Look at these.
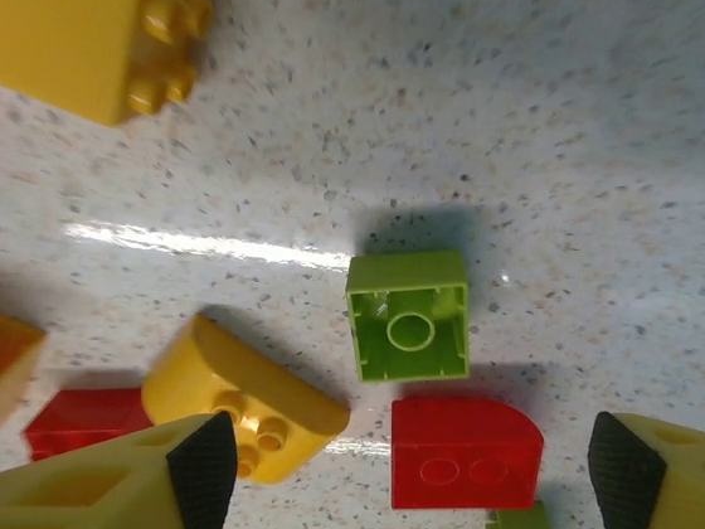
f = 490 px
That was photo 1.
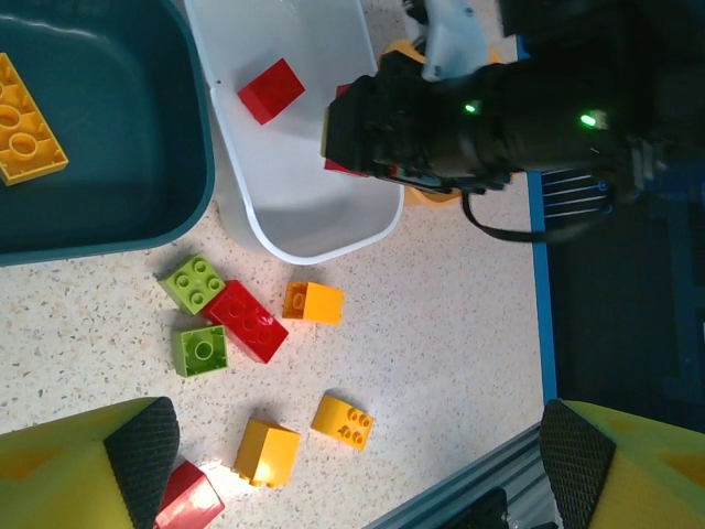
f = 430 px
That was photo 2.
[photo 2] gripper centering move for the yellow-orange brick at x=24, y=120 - 19.0 cm to the left; 3.6 cm up
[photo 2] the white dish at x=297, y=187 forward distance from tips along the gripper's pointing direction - 30.8 cm
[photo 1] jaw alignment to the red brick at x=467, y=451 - 1.8 cm to the right; 5.3 cm down
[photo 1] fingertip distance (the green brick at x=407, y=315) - 4.4 cm
